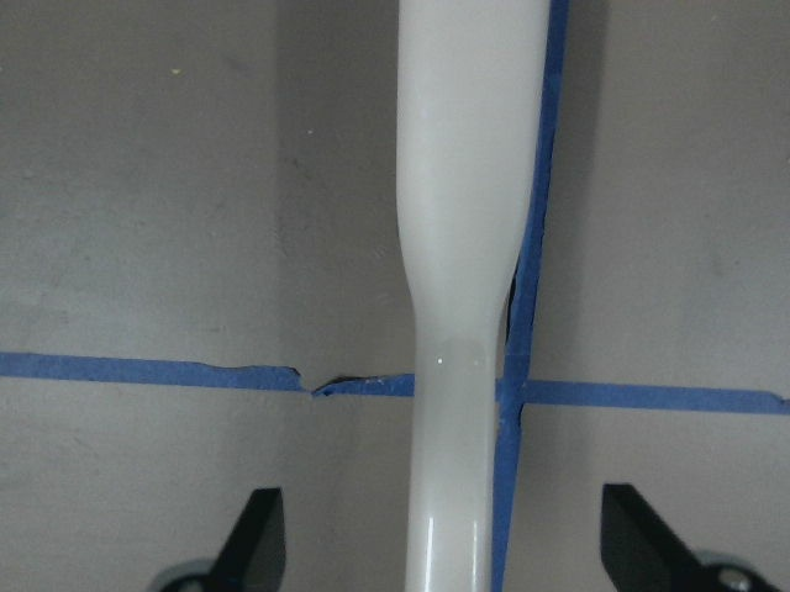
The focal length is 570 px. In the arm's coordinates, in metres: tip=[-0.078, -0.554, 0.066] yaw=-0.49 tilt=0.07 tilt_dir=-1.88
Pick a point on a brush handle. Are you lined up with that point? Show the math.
Brush handle: at (463, 247)
Going straight down, the gripper lands at: (440, 504)
Gap right in the image ~ 0.008 m
Gap up in the image ~ 0.072 m
Image right, in the arm's axes = (cos(yaw), sin(yaw)) = (cos(-0.49), sin(-0.49)) = (0.882, -0.471)
Image up, in the arm's axes = (-sin(yaw), cos(yaw)) = (0.471, 0.882)
Move = gap right * image right + gap up * image up = 0.008 * (0.882, -0.471) + 0.072 * (0.471, 0.882) = (0.041, 0.060) m
Goal = tip + move = (-0.078, -0.554) + (0.041, 0.060) = (-0.037, -0.494) m
Length of the move = sqrt(0.041**2 + 0.060**2) = 0.073 m
Lined up (within 0.02 m)? 0.073 >= 0.02, so no
